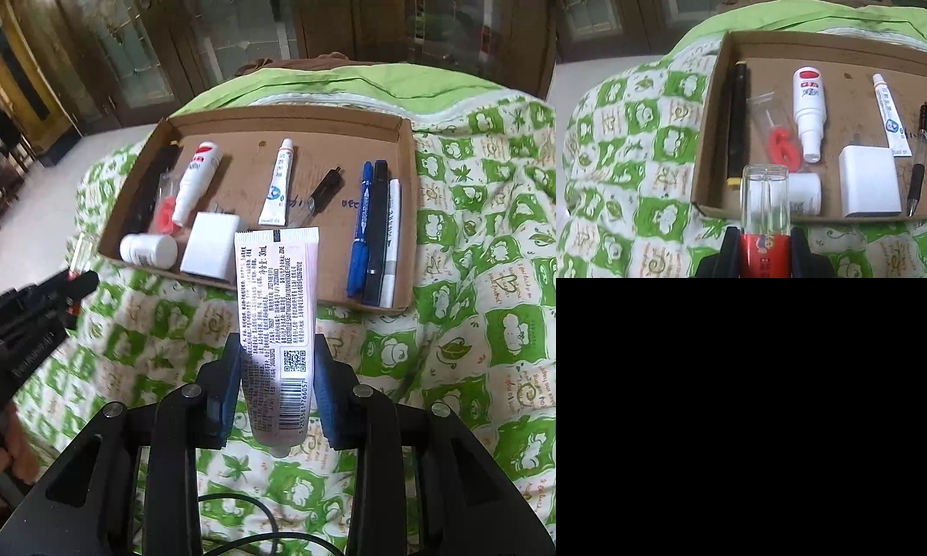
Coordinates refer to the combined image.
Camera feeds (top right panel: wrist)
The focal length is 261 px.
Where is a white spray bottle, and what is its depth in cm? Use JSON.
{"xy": [808, 113], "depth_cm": 21.7}
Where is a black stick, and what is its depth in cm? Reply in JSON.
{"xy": [737, 126], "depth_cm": 23.2}
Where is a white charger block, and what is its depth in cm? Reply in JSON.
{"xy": [869, 185], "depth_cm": 18.7}
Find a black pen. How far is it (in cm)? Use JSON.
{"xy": [919, 156], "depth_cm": 22.1}
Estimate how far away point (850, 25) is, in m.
0.299
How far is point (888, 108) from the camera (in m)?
0.243
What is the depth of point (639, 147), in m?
0.227
